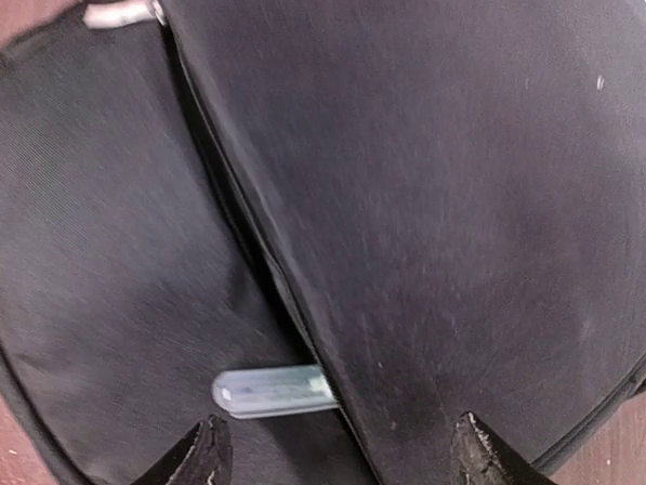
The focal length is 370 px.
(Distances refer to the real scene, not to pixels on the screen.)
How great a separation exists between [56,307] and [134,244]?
0.035 metres

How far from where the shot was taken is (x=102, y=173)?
9.2 centimetres

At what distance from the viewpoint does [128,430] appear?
9.6cm

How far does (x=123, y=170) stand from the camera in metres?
0.094

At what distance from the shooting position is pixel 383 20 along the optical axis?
0.104 meters

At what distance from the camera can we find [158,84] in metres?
0.096

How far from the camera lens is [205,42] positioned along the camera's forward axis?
0.094 meters

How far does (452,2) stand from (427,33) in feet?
0.070

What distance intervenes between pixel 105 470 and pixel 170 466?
0.063 metres

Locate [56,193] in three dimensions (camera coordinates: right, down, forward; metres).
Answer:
(-0.081, -0.015, 0.091)

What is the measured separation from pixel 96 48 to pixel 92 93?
20 mm

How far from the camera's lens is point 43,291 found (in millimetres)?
91

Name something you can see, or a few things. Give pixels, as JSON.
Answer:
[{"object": "pale capped pen", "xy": [273, 391]}]

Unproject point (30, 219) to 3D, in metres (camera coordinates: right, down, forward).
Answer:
(-0.092, -0.007, 0.090)

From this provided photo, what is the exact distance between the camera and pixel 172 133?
9.4 cm

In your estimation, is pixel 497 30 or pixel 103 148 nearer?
pixel 103 148

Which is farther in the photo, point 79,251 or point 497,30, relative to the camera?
point 497,30
